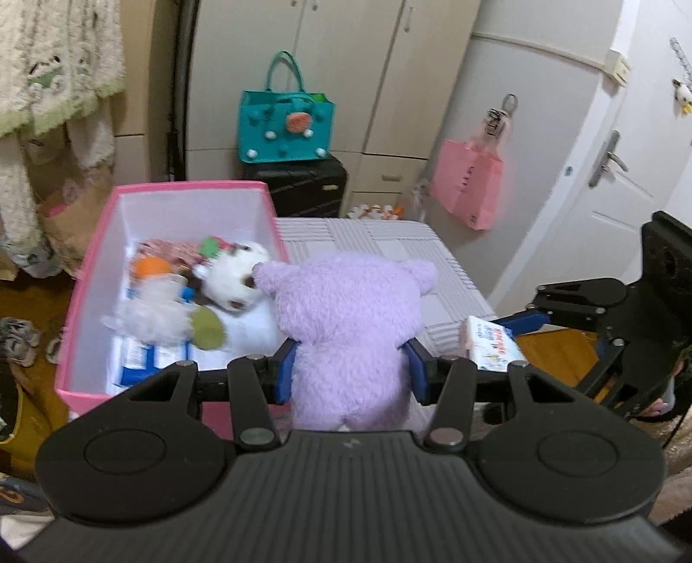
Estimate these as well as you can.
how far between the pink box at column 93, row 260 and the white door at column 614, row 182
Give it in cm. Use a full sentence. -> The actual distance between the pink box at column 93, row 260 and the white door at column 614, row 182 is close to 139.3cm.
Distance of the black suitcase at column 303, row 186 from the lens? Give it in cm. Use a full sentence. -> From the viewpoint of this photo, the black suitcase at column 303, row 186 is 102.3cm away.
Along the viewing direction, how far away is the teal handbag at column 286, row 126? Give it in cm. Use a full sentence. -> The range from the camera to the teal handbag at column 286, row 126 is 88.5cm.
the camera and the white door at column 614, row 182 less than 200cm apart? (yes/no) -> Yes.
